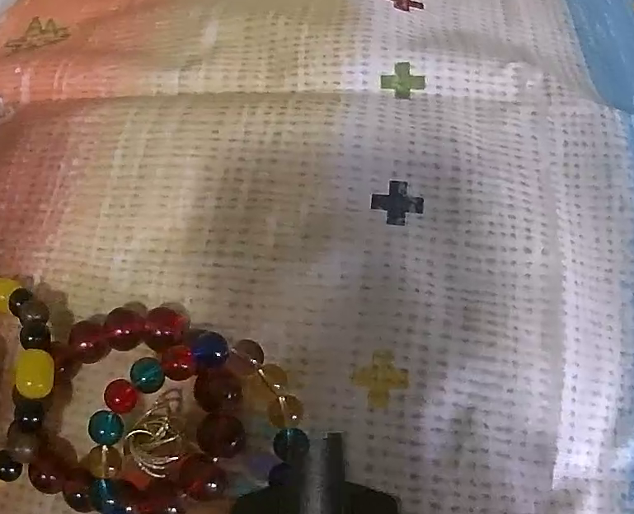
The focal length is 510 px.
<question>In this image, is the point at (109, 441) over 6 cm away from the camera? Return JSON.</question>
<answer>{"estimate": true}</answer>
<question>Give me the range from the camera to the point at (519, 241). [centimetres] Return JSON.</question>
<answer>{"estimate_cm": 14.9}</answer>
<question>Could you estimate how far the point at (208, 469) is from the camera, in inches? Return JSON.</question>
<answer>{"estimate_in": 4.9}</answer>
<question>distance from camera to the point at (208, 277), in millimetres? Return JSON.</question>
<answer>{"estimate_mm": 152}</answer>
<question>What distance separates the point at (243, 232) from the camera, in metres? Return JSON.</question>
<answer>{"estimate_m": 0.157}</answer>
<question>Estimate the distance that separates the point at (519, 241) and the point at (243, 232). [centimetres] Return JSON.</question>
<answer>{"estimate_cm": 8.6}</answer>
